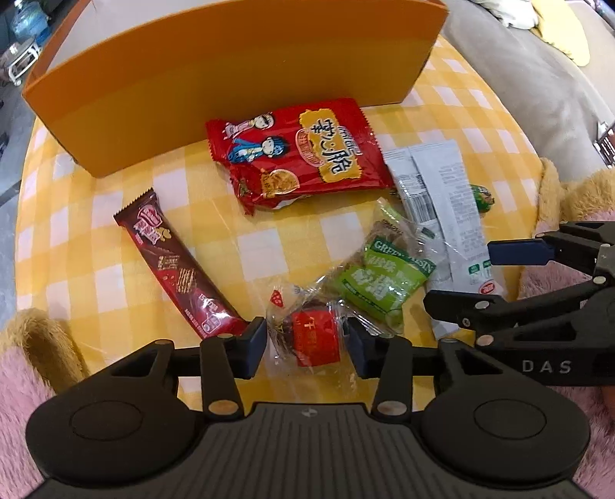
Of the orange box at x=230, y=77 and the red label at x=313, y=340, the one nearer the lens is the red label.
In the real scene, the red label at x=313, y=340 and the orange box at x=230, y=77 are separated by 17 cm, point to point.
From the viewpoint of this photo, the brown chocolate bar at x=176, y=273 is 16 cm away.
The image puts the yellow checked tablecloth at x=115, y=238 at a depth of 18 cm.
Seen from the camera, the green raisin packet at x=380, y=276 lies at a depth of 15 cm.
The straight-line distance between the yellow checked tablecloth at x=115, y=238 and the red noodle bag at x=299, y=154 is 15 cm.
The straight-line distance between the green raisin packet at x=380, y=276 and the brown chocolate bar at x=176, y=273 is 12 cm.
